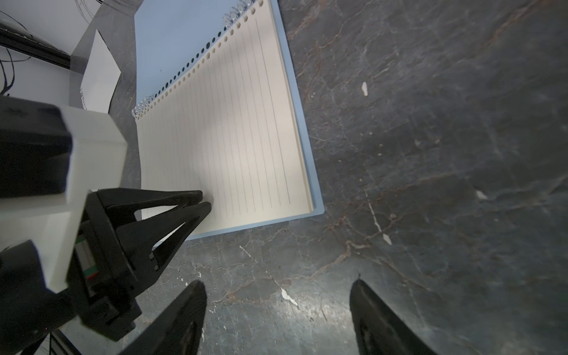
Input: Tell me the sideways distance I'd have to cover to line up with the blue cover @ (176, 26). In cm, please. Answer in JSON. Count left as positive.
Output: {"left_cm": 13.7}
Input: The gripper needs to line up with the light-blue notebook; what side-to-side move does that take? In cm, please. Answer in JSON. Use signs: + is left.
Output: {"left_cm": 5.7}
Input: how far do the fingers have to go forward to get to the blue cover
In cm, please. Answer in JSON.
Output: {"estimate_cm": 25.5}
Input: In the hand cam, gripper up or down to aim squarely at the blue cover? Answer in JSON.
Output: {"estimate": "up"}
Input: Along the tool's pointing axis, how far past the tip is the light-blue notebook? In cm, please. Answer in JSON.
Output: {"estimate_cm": 13.3}
